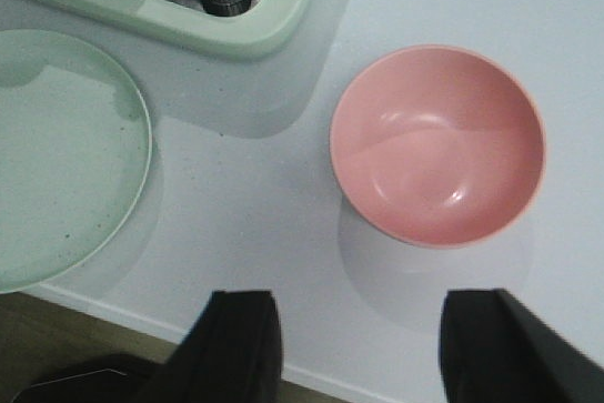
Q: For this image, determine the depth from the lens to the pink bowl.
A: 38 cm
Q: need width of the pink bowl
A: 13 cm
